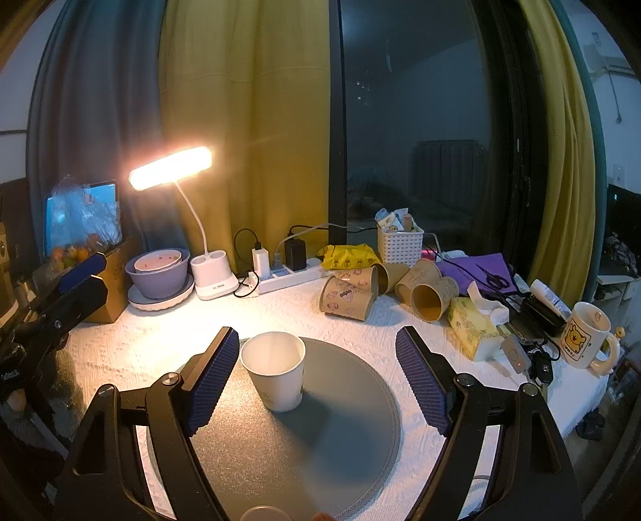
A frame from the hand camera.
**Of the lit desk lamp located at (172, 168) and the power strip located at (288, 276), which has the smaller depth? Tell me briefly.**
Closer: the lit desk lamp

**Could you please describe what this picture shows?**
Two black gripper jaws reach over a cluttered, white-covered table by a curtained window, with a white cup standing on a round grey mat between them and other cups, bowls, cables and a lamp further back.

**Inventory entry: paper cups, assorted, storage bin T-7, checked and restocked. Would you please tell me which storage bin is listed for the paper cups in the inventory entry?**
The paper cups are listed in storage bin T-7.

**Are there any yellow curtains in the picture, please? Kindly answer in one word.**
Yes

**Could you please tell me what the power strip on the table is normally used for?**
It is normally used to plug several electrical devices into one power source.

